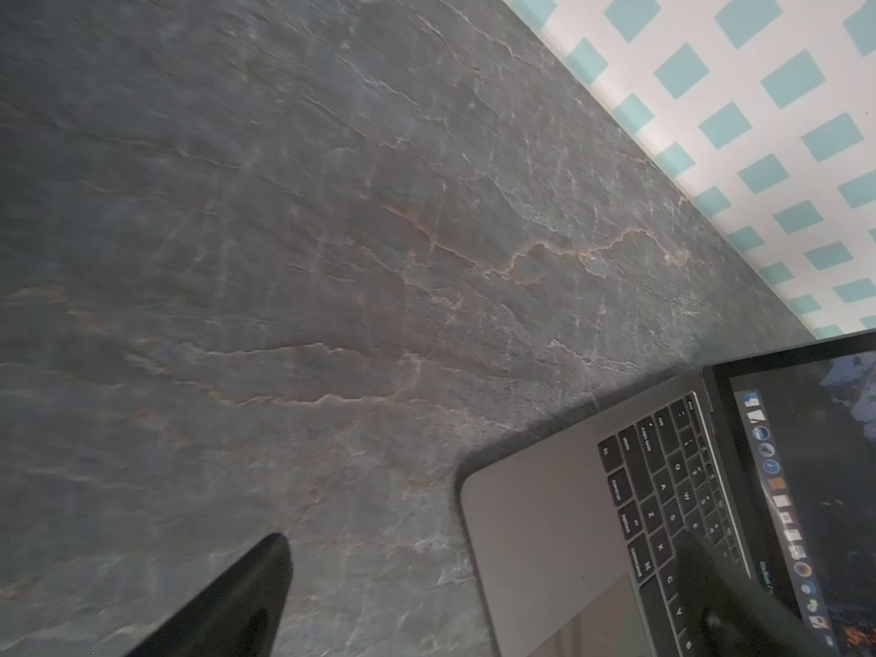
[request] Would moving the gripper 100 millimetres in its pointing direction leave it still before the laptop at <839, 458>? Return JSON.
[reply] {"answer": true}
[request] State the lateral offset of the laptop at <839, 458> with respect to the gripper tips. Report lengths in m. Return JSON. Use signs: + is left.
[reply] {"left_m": -0.234}
